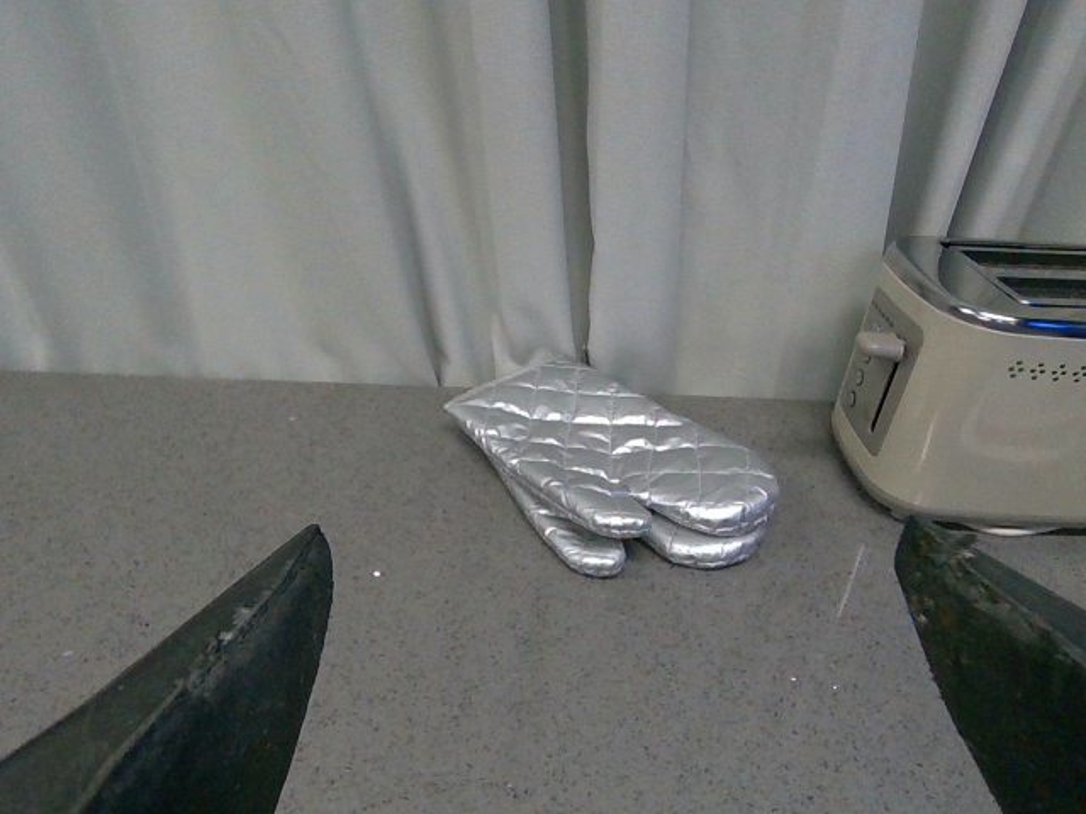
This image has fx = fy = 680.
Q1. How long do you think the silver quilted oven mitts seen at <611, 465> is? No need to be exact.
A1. 28 cm.

